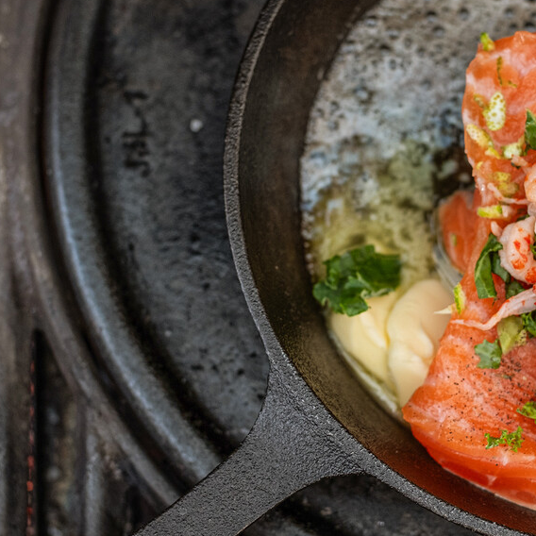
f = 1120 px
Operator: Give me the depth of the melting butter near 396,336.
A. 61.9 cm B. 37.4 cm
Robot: B
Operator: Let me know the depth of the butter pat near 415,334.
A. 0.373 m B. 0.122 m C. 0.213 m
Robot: A
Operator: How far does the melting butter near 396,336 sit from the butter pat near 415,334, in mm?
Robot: 6 mm
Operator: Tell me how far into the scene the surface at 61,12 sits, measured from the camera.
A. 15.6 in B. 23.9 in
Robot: A
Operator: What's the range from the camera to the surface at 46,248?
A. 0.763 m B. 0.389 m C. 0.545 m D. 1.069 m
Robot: B
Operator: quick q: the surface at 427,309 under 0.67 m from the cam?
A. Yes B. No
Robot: A
